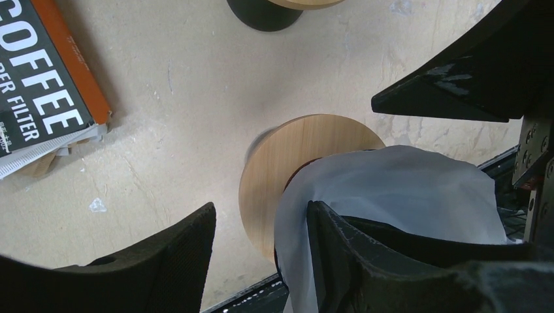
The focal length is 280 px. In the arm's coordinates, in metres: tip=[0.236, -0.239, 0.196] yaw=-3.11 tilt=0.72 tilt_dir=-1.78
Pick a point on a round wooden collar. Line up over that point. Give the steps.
Round wooden collar: at (312, 137)
Spot straight below the gripper: (255, 185)
Error right in the image: about 0.038 m
Error up in the image: about 0.032 m
Image right, in the arm's axes = (cos(yaw), sin(yaw)) = (cos(-3.11), sin(-3.11)) = (-1.000, -0.032)
Image up, in the arm's axes = (-sin(yaw), cos(yaw)) = (0.032, -1.000)
Move = error right * image right + error up * image up = 0.038 * (-1.000, -0.032) + 0.032 * (0.032, -1.000) = (-0.037, -0.033) m
Target = tip + move = (0.236, -0.239) + (-0.037, -0.033) = (0.199, -0.272) m
Length of the move = sqrt((-0.037)^2 + (-0.033)^2) = 0.050 m
Lined up already (within 0.02 m)? 0.050 >= 0.02, so no
